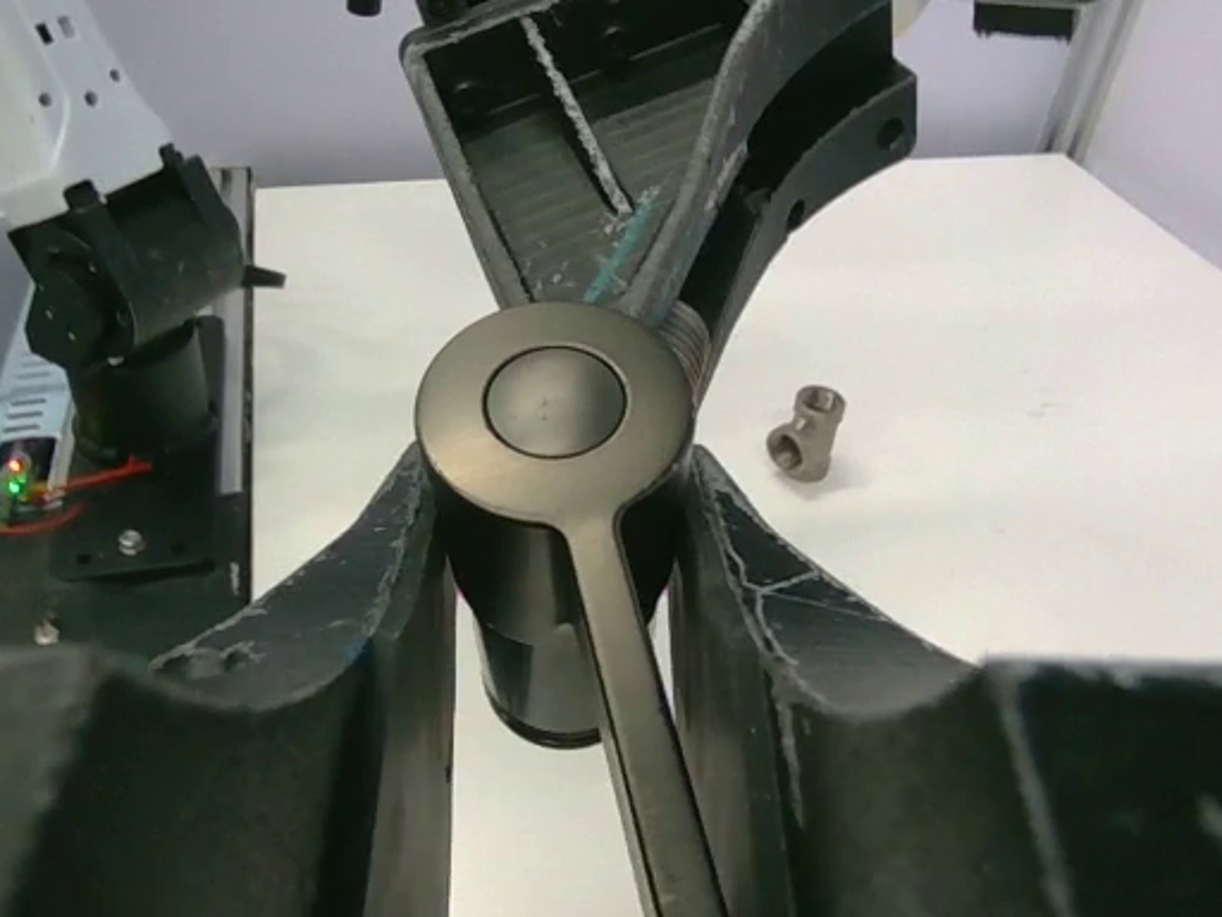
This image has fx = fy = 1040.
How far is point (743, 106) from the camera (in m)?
0.176
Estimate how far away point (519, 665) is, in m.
0.122
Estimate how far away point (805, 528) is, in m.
0.515
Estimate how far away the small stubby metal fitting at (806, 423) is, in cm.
53.7
